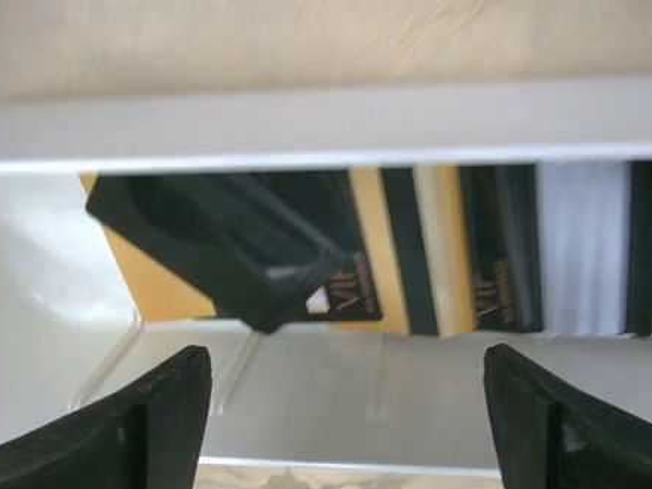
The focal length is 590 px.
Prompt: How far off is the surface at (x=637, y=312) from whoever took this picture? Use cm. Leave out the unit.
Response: 20.0

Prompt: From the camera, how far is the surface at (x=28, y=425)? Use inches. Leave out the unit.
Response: 8.2

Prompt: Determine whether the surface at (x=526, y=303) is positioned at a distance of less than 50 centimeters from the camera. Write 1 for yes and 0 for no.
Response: 1

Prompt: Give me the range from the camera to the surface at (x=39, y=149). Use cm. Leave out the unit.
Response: 15.5

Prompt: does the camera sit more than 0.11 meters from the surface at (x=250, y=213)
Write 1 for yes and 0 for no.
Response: 1

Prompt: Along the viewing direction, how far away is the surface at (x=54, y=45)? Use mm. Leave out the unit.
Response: 214

